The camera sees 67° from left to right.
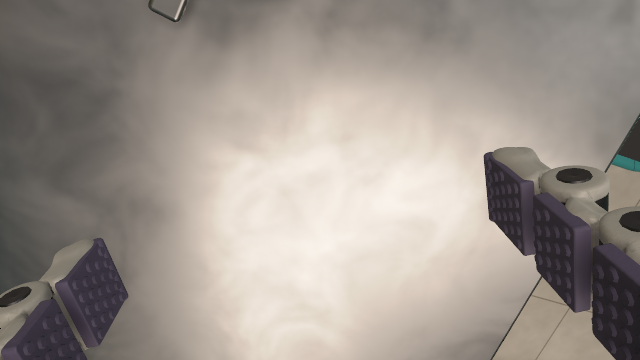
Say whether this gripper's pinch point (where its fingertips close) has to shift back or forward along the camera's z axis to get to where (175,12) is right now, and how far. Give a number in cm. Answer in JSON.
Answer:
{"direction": "forward", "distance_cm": 10.6}

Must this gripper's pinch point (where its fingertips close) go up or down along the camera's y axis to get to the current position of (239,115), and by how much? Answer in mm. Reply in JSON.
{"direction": "up", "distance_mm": 53}

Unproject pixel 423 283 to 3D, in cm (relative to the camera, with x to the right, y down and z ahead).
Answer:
(7.3, 7.3, 34.0)

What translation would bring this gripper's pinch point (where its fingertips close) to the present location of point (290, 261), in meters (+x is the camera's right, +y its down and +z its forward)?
(-0.013, 0.041, 0.179)

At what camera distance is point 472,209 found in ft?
1.047

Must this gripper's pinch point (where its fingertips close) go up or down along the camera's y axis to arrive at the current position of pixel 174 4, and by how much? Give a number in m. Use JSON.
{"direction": "up", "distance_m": 0.106}

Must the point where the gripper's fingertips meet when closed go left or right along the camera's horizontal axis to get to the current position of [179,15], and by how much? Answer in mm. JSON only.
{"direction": "left", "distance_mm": 68}

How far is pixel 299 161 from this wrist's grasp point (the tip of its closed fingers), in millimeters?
153

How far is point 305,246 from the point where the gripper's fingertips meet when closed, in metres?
0.177

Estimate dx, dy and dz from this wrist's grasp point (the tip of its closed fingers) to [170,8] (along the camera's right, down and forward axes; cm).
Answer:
(-7.2, -10.5, 10.5)

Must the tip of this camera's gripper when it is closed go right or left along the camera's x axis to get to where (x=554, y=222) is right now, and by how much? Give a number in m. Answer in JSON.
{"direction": "right", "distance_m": 0.058}

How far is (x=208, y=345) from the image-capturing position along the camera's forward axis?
0.352 meters

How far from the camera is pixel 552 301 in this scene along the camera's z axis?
1.420 m

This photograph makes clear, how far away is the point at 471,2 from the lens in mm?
268

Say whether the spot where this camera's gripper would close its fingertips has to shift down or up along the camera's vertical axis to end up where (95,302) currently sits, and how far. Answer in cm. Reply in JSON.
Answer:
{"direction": "down", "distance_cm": 2.0}

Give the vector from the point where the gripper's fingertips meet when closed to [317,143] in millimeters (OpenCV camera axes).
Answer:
(5, -37, 147)

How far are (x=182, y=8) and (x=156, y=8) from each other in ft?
0.044

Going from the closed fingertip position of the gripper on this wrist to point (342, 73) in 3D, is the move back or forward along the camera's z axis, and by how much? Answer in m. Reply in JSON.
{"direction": "forward", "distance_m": 0.131}
